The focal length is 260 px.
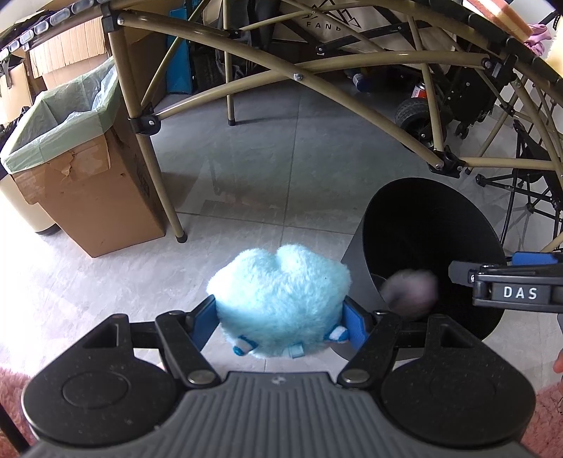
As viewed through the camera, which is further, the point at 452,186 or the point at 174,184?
the point at 452,186

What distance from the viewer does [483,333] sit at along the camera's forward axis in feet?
0.70

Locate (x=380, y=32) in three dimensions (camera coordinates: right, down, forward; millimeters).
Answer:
(263, -533, 502)

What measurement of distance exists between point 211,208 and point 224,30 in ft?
1.49

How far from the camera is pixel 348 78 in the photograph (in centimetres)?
100.3

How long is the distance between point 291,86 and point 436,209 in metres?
0.82

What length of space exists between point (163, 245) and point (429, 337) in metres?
0.57

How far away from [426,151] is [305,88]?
824 mm

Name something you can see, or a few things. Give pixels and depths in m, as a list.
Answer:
- blue plush (281,292): 0.125 m

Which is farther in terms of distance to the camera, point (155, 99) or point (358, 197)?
point (155, 99)

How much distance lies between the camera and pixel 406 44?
0.52 metres

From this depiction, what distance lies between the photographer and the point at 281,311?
120mm

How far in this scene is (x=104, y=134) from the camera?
11.56 inches

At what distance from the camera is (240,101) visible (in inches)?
33.43

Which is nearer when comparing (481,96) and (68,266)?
(68,266)

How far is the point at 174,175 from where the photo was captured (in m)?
0.65

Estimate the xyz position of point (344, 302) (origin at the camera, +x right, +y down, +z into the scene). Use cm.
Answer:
(3.3, 3.4, 12.9)

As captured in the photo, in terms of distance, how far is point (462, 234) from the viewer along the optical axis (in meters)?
0.33
